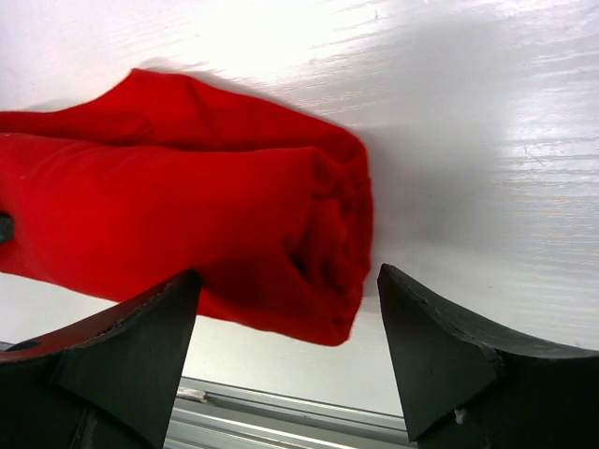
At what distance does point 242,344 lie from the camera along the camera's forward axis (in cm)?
24.2

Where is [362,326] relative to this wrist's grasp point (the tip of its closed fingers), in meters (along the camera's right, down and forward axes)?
(0.038, 0.035, 0.052)

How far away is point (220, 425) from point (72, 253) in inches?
8.23

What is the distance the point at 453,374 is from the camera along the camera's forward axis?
0.255 feet

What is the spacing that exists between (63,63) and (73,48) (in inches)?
0.48

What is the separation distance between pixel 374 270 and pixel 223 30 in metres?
0.129

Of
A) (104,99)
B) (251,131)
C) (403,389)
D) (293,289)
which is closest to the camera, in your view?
(403,389)

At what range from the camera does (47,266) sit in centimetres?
17.1

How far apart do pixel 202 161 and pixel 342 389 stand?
0.166m

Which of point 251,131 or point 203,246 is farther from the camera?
point 251,131

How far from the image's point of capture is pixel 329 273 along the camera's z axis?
14.5 centimetres

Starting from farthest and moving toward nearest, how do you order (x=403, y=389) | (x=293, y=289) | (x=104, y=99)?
(x=104, y=99)
(x=293, y=289)
(x=403, y=389)

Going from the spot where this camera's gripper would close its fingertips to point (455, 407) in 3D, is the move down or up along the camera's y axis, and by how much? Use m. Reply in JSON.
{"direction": "down", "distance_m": 0.019}

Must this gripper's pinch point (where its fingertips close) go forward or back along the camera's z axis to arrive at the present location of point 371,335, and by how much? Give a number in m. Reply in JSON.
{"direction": "forward", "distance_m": 0.052}

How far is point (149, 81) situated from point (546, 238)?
7.42 inches

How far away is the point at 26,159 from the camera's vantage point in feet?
0.552

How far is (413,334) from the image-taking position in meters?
0.105

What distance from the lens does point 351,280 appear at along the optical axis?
0.154 meters

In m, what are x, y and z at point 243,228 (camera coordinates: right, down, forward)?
(-0.020, 0.001, 0.128)

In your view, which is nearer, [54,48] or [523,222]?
[523,222]

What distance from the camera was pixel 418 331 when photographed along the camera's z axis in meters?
0.100

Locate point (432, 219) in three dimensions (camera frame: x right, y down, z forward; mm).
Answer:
(57, -3, 161)

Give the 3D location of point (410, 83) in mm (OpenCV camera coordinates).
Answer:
(42, -55, 141)

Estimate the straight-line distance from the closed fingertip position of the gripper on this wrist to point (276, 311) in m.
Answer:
0.016

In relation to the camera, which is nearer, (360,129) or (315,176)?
(315,176)

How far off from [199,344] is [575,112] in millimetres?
244

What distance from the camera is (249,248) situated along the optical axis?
130 millimetres
